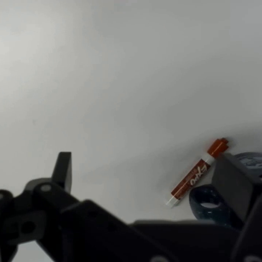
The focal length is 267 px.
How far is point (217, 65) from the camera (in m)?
0.346
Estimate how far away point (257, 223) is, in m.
0.087
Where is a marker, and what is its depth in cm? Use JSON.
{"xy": [190, 179], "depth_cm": 37.1}
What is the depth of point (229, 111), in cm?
35.5
